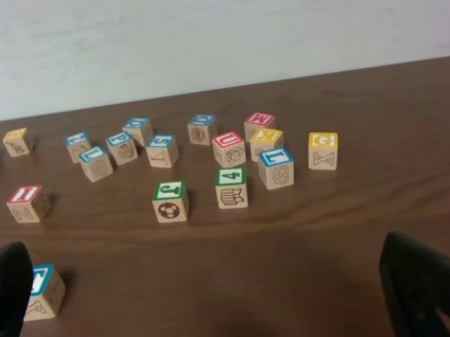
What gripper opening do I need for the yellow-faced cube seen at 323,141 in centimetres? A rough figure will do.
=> 3 centimetres
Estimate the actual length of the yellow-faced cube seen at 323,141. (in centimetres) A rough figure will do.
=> 4 centimetres
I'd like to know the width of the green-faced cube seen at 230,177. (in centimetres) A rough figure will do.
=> 3 centimetres
